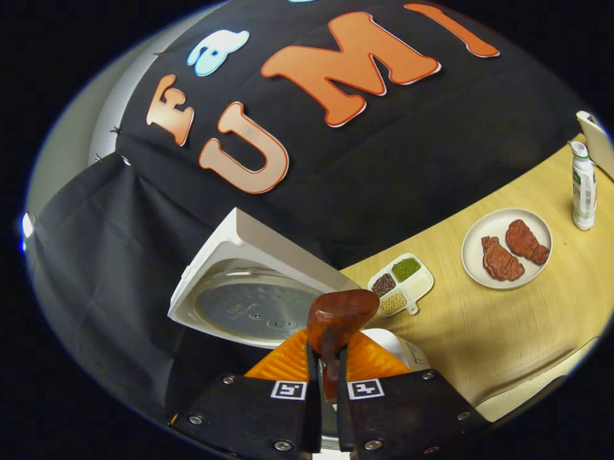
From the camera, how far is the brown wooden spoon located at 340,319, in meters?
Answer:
0.079 meters
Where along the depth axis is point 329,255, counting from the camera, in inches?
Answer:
35.1 inches
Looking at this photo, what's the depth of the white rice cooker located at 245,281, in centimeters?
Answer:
18.3 centimeters
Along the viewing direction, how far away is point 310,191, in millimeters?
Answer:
658 millimeters
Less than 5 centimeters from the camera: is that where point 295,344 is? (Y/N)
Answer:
N
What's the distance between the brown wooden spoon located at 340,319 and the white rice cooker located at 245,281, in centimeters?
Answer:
12.7 centimeters
